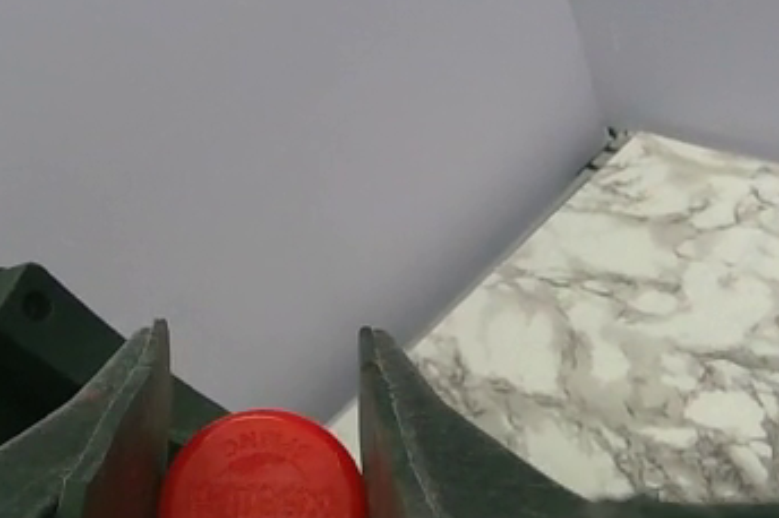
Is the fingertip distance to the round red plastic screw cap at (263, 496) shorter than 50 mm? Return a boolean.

true

